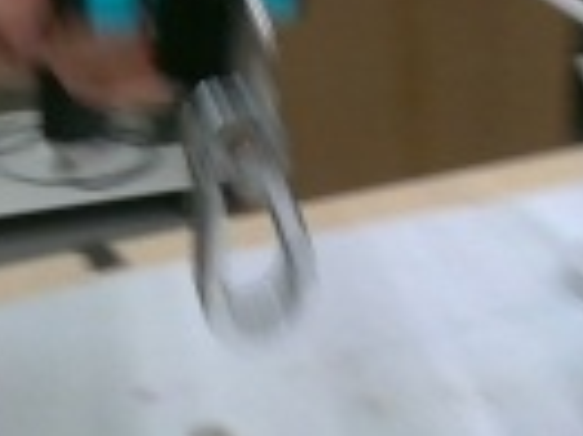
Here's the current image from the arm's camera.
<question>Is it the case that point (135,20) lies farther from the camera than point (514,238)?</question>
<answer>no</answer>
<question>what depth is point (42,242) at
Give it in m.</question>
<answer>1.660 m</answer>
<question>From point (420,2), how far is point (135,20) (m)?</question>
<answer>1.717 m</answer>
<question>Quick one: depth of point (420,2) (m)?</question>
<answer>1.839 m</answer>
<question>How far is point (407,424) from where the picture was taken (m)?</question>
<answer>0.422 m</answer>
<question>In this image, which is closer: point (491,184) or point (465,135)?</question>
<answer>point (491,184)</answer>
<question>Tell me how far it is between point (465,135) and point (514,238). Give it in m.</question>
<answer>1.427 m</answer>
